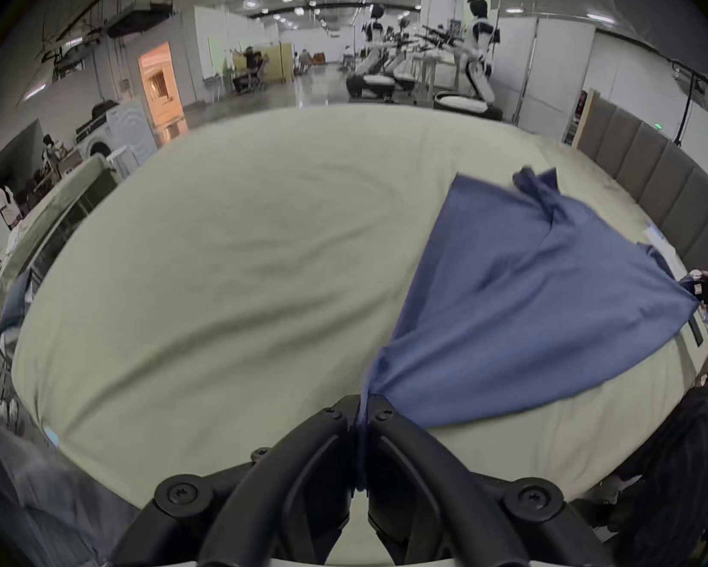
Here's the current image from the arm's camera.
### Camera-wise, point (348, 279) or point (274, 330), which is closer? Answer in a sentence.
Looking at point (348, 279) and point (274, 330), the camera sits closer to point (274, 330).

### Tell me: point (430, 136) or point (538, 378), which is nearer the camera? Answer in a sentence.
Between point (430, 136) and point (538, 378), the one more in the foreground is point (538, 378).

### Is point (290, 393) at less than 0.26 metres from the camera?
Yes.

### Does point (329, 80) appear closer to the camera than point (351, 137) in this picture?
No.

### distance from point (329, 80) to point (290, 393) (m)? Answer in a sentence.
The distance separating point (329, 80) and point (290, 393) is roughly 7.087 metres.

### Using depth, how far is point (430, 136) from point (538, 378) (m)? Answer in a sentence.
Point (430, 136) and point (538, 378) are 0.601 metres apart.

